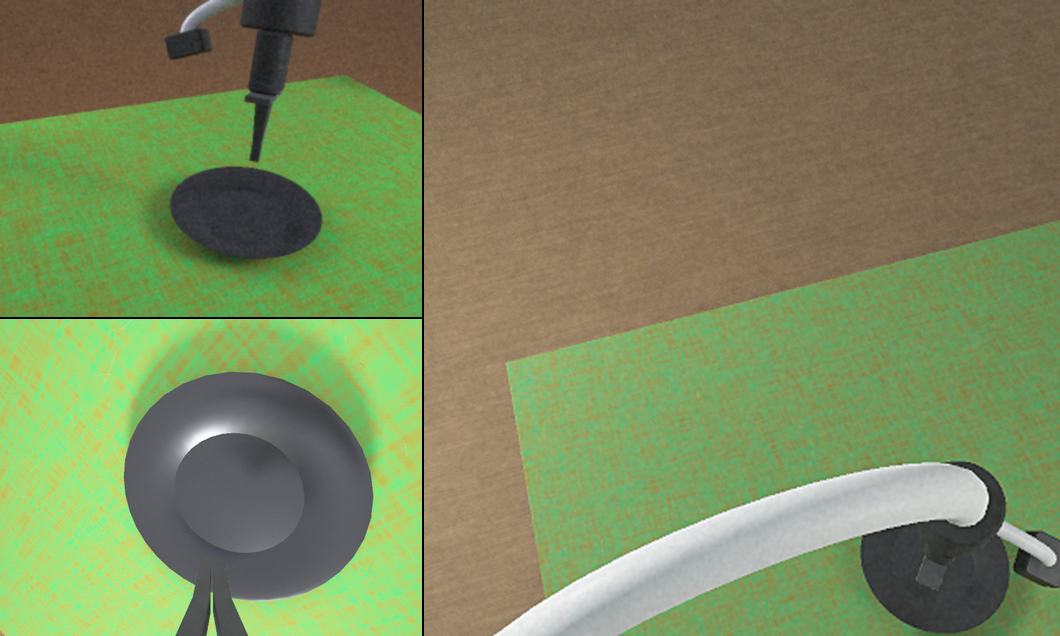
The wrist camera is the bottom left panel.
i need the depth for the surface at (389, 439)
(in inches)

around 5.6 in

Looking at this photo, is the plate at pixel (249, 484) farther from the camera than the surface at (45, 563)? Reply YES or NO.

NO

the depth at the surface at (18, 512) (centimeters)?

around 25.9 cm

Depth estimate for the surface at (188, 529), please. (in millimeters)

around 199 mm

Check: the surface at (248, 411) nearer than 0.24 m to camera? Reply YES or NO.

YES

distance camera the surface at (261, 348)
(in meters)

around 0.143 m

